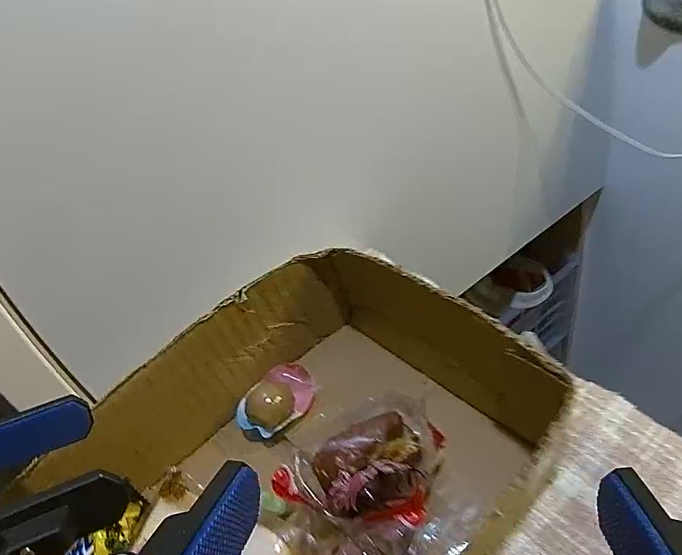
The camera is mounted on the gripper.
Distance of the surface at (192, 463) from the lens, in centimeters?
~24.5 centimeters

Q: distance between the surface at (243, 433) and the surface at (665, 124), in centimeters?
~54.9 centimeters

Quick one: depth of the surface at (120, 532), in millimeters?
~184 millimeters

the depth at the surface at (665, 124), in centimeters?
~44.3 centimeters

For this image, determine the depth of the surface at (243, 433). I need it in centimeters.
~25.1 centimeters

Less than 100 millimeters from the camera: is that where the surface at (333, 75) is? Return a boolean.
False

